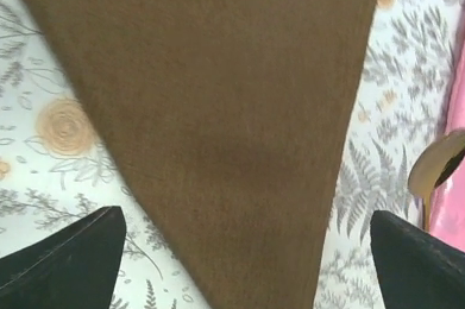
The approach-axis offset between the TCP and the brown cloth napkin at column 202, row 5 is 24.3 centimeters.
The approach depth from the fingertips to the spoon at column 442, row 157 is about 7.9 centimeters.
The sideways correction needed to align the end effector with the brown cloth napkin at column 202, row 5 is 3.7 centimeters left.
